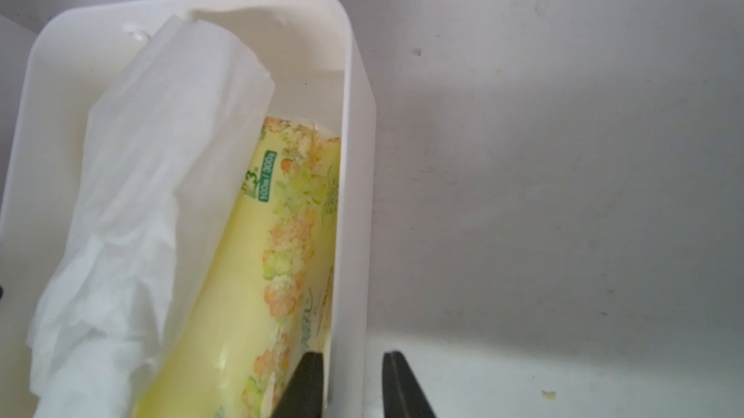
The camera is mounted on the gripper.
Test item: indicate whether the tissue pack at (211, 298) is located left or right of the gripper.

Left.

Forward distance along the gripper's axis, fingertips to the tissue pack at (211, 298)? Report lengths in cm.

About 1.1 centimeters.

